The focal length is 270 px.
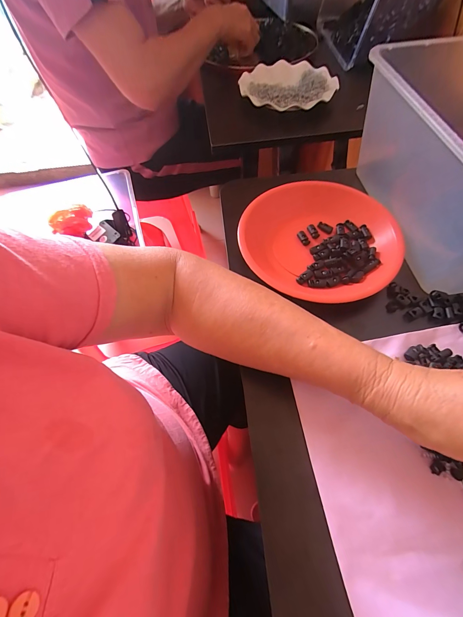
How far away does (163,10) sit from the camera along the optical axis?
733mm

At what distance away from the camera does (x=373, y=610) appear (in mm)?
191

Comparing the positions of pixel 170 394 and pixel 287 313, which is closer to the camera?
pixel 287 313

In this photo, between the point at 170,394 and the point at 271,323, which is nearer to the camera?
the point at 271,323

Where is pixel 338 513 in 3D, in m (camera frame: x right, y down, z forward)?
(0.087, 0.166, 0.219)

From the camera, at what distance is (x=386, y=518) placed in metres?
0.22

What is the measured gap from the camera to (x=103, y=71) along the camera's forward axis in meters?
0.52

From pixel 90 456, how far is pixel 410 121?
472mm

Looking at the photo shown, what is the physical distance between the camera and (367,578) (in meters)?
0.20

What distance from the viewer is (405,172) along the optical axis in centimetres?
35.4

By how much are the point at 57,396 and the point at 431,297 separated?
0.37 m

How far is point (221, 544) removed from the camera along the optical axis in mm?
338

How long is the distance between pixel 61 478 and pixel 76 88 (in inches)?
29.57

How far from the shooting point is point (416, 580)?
197 millimetres

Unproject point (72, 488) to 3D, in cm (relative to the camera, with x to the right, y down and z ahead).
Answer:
(-9.3, 10.5, 16.1)

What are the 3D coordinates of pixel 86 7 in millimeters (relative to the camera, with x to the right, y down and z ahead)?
(-228, -473, 439)

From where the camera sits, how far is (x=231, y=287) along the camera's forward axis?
25.8 centimetres

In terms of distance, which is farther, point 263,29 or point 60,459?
point 263,29

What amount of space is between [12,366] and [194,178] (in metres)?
0.81

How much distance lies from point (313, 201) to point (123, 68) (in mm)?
464

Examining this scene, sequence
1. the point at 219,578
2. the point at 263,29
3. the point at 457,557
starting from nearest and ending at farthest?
the point at 457,557, the point at 219,578, the point at 263,29

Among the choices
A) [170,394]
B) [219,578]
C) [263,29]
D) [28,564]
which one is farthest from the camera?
[263,29]

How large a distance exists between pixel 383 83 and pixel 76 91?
614 mm
